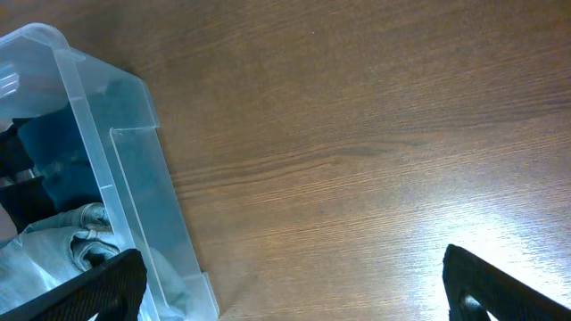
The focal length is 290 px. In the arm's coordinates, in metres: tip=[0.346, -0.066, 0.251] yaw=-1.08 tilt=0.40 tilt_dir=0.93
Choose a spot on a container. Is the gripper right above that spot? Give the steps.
Container: at (52, 76)
Spot straight below the gripper: (321, 173)
Error right in the picture ≈ -0.287 m
Error up in the picture ≈ 0.107 m
Picture right, in the arm's axes = (cos(yaw), sin(yaw)) = (cos(-1.08), sin(-1.08)) = (0.471, -0.882)
Picture up, in the arm's axes = (-sin(yaw), cos(yaw)) = (0.882, 0.471)
Move = error right · picture right + error up · picture up = -0.287 · (0.471, -0.882) + 0.107 · (0.882, 0.471) = (-0.041, 0.304) m
Target = tip + move = (0.346, -0.066) + (-0.041, 0.304) = (0.305, 0.238) m
Distance to move = √((-0.041)² + 0.304²) = 0.307 m
Lined up (within 0.02 m)? 0.307 ≥ 0.02, so no
